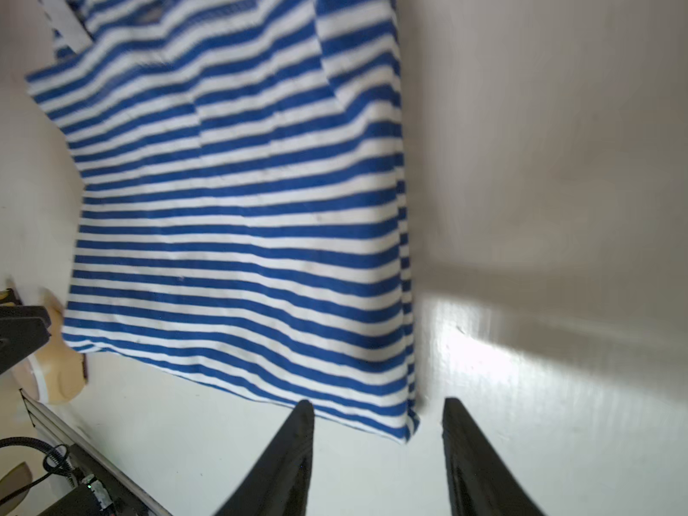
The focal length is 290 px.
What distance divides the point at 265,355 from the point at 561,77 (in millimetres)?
157

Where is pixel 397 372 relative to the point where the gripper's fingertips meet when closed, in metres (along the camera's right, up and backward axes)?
(0.013, 0.004, -0.024)

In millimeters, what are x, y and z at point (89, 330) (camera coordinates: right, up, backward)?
(-162, -43, -207)

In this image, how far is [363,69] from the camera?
90 millimetres

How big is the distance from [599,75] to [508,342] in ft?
0.276

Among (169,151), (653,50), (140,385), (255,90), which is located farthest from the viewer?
(140,385)

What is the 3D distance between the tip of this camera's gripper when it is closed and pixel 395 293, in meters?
0.041

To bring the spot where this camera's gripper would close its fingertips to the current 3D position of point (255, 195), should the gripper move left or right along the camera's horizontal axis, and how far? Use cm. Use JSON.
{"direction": "left", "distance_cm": 4.6}

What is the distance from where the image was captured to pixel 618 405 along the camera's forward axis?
0.088m

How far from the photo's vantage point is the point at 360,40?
88mm

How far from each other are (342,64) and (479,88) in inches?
1.73

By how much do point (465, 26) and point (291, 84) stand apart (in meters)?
0.060

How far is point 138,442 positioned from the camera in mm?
349

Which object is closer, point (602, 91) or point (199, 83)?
point (602, 91)

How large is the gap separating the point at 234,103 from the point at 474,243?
0.350ft

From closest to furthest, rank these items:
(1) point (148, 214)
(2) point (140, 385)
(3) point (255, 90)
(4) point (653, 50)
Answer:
(4) point (653, 50) < (3) point (255, 90) < (1) point (148, 214) < (2) point (140, 385)

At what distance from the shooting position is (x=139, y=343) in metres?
0.193

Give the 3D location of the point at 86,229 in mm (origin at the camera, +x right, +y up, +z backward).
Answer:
(-165, 17, -207)

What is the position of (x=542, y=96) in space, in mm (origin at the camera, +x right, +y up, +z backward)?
(59, 45, -79)

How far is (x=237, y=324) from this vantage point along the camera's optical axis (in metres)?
0.159

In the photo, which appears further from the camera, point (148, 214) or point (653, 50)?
point (148, 214)

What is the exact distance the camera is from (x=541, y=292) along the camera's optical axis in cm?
9.3

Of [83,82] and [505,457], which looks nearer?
[505,457]

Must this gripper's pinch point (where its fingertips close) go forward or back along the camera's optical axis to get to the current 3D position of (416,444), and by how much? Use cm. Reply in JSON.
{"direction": "forward", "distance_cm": 4.4}

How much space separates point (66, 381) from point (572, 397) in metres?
0.479

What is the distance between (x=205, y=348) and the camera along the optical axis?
0.562 feet

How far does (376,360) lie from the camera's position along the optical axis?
119 millimetres
